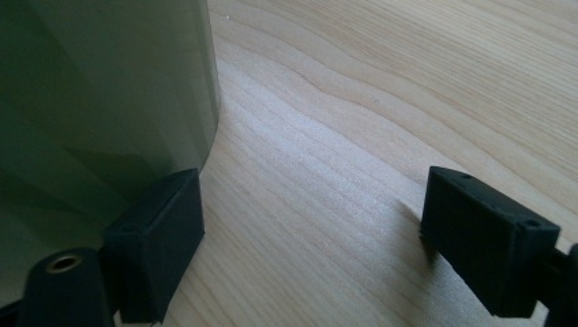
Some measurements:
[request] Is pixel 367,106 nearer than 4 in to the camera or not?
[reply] no
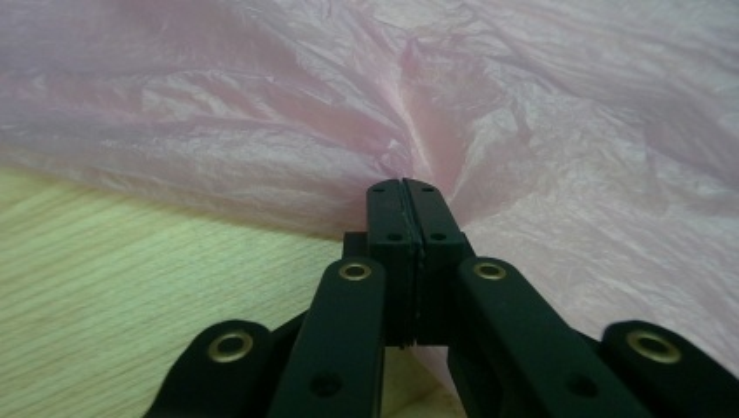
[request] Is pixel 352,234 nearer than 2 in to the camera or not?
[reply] no
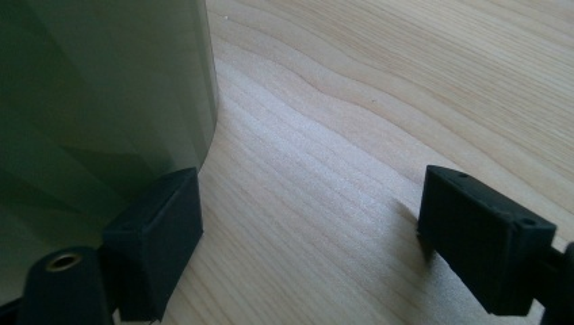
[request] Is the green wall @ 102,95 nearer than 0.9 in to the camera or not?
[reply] no
